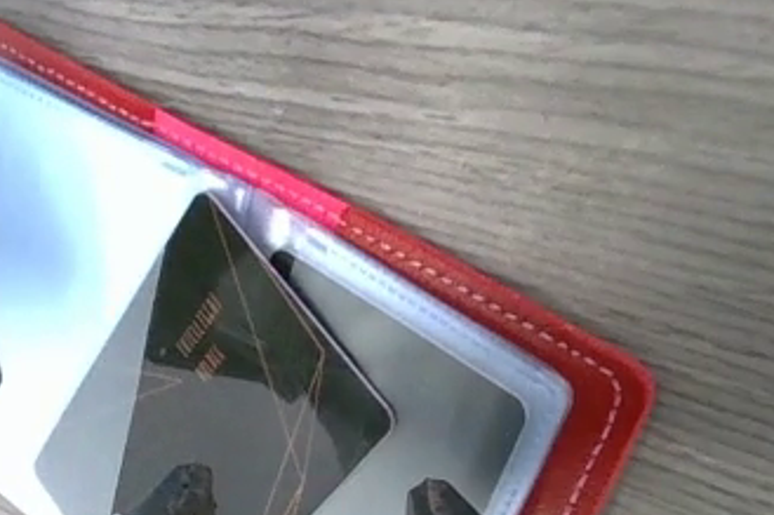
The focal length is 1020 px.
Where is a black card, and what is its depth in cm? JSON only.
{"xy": [257, 405], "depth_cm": 18.9}
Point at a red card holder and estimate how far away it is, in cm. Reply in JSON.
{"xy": [610, 379], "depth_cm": 14.8}
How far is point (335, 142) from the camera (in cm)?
16.8
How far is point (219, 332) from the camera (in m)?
0.190
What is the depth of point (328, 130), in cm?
16.8
